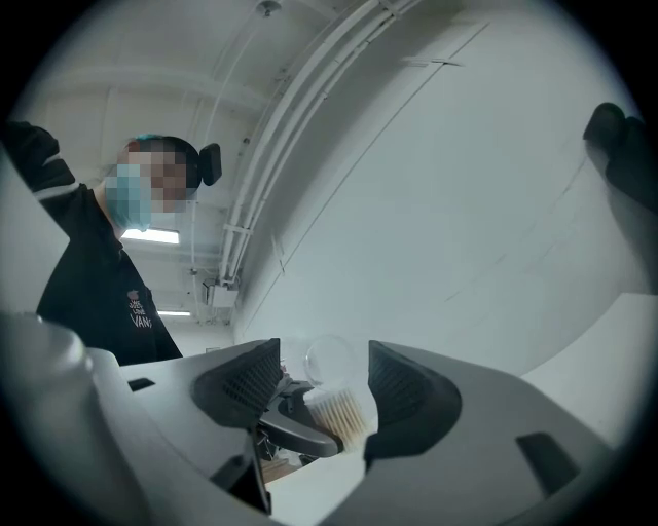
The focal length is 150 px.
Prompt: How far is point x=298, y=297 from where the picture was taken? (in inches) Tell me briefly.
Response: From the lens, point x=298, y=297 is about 57.4 in away.

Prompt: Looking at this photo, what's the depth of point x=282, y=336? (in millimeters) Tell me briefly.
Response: Point x=282, y=336 appears at a camera distance of 1673 mm.

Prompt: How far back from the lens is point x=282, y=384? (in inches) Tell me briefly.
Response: From the lens, point x=282, y=384 is about 7.5 in away.

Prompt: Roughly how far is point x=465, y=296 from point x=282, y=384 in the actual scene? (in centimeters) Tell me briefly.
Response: The actual distance between point x=465, y=296 and point x=282, y=384 is close to 71.7 cm.

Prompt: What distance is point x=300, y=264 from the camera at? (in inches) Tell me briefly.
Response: Point x=300, y=264 is at a depth of 58.6 in.

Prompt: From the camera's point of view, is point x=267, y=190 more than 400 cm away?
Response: no

